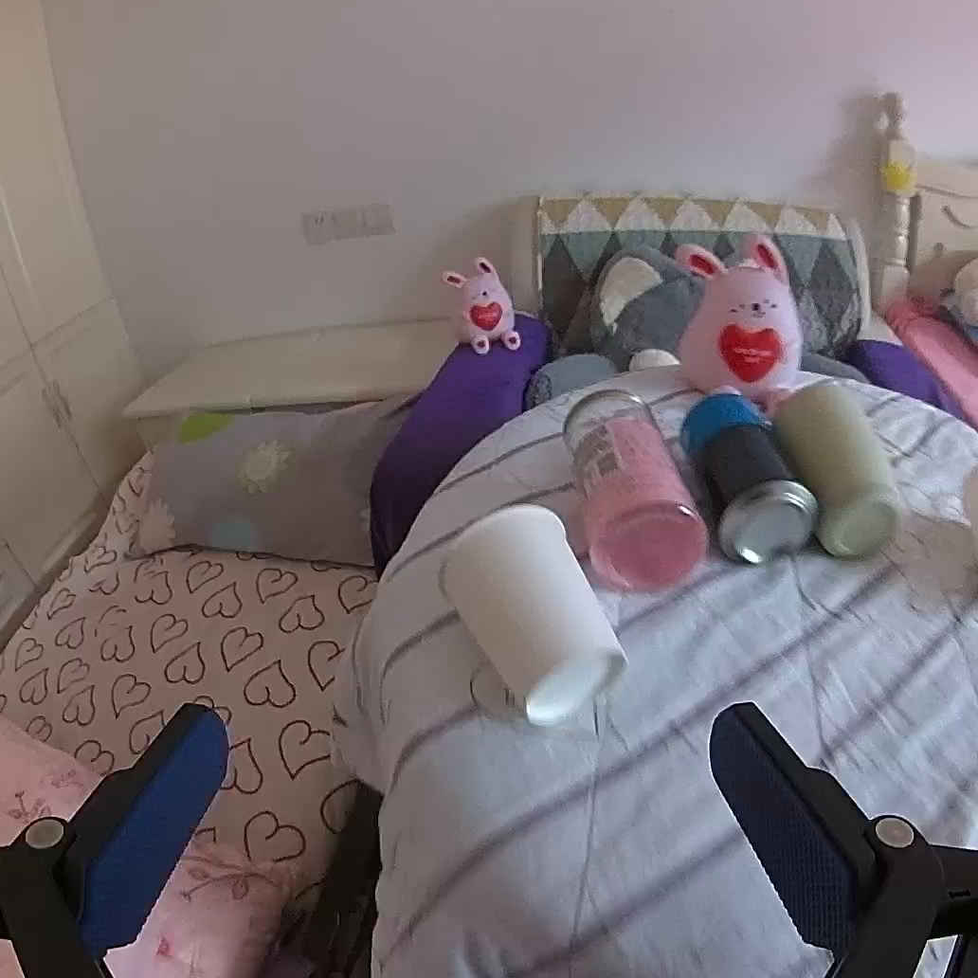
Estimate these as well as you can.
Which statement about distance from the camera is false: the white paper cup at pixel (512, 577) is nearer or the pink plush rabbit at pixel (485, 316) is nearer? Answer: the pink plush rabbit is nearer
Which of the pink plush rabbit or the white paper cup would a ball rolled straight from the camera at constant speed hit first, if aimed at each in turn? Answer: the white paper cup
